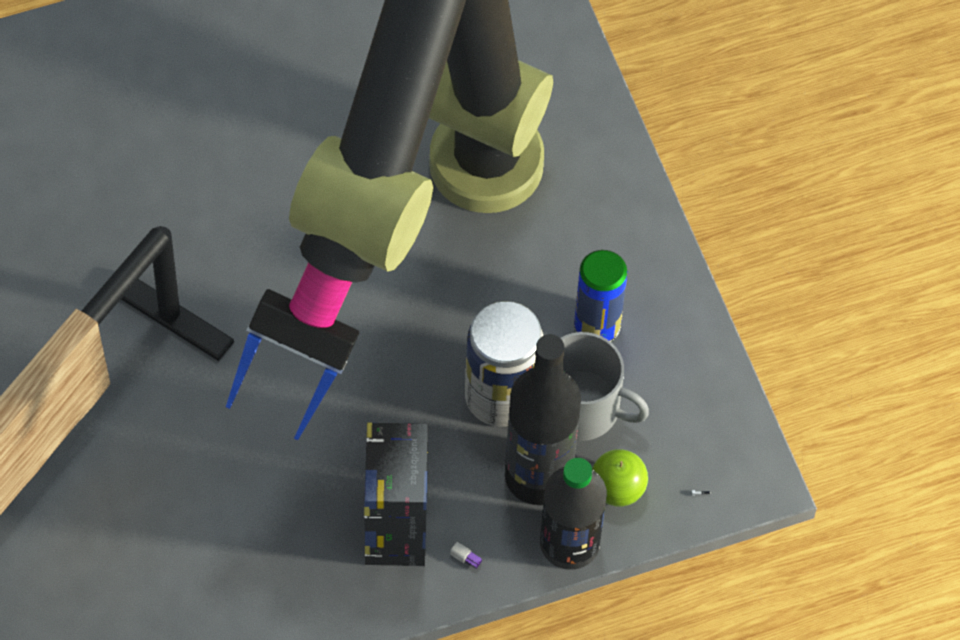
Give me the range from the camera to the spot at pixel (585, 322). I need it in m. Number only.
3.76
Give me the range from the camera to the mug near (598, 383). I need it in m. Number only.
3.78
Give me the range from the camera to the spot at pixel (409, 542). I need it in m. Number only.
3.61
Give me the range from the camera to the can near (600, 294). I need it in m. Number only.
3.70
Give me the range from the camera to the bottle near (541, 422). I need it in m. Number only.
3.54
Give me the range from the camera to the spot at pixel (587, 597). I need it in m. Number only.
4.67
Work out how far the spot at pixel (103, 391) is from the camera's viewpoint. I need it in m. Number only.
3.69
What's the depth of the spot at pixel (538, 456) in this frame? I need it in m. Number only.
3.60
